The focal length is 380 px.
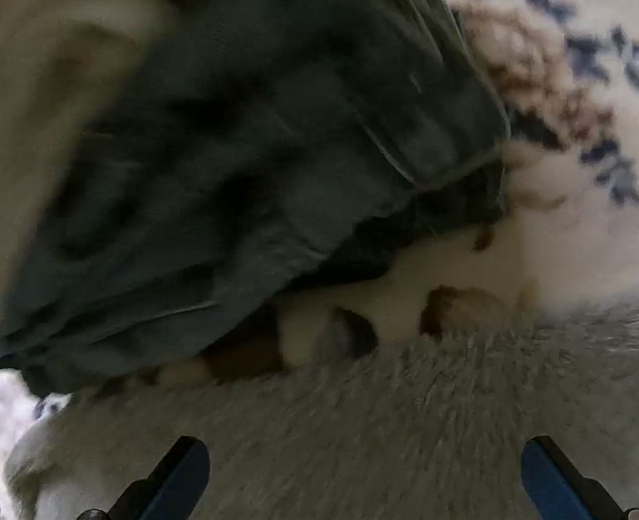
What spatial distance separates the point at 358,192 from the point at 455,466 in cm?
11.8

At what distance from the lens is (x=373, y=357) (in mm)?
164

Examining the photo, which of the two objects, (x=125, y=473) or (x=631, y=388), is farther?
(x=125, y=473)

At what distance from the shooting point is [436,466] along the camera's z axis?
0.138m

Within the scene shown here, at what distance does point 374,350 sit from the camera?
0.164 metres

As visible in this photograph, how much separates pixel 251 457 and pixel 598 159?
236 millimetres

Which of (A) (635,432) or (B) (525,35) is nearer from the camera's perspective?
(A) (635,432)

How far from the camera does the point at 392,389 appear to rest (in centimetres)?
15.6

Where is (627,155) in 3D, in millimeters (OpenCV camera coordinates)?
(154, -64, 141)

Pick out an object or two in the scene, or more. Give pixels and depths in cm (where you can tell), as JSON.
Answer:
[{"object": "crumpled dark green garment", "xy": [251, 173]}, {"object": "grey fluffy pants", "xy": [423, 493], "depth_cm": 13.6}]

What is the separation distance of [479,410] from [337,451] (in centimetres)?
6.8

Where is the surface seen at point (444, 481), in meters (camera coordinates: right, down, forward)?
(0.053, 0.094, 0.134)

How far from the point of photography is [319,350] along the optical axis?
0.175 meters

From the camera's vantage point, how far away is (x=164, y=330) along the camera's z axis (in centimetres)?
15.3

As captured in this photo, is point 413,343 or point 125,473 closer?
point 413,343

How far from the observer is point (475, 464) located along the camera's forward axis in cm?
13.2

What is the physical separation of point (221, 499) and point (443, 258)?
17.4cm

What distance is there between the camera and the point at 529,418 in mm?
129
